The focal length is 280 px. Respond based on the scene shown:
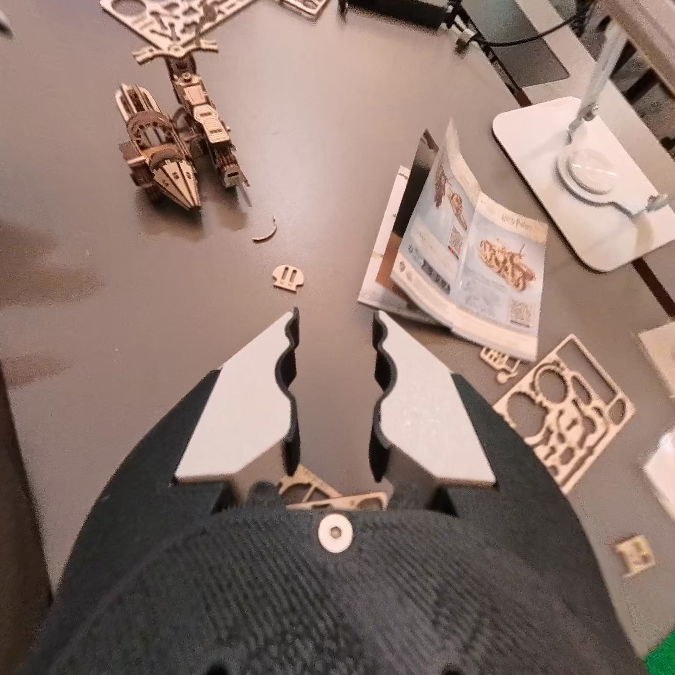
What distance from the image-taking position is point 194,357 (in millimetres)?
223

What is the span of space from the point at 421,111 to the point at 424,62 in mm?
84

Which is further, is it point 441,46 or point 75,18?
point 441,46

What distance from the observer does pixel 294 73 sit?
1.039 ft

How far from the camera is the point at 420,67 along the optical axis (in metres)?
0.352

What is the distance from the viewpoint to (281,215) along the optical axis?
26.9 cm

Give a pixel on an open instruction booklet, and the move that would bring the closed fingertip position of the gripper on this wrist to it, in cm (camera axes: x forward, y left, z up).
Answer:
(464, 270), offset (12.1, -12.2, 5.0)

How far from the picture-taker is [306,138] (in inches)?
11.67

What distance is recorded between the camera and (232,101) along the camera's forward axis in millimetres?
294

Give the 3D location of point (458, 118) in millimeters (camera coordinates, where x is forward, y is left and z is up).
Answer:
(339, -145, 262)

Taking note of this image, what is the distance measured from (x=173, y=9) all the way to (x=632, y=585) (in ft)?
2.300

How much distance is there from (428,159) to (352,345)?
187mm

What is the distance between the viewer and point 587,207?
1.073 feet

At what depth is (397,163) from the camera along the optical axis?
0.307 m

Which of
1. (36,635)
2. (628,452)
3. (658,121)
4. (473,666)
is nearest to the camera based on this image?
(473,666)

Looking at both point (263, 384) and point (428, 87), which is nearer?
point (263, 384)

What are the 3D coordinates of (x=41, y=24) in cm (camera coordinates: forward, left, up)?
(28.1, 29.4, 31.1)

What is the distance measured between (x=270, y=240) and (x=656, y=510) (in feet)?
1.360
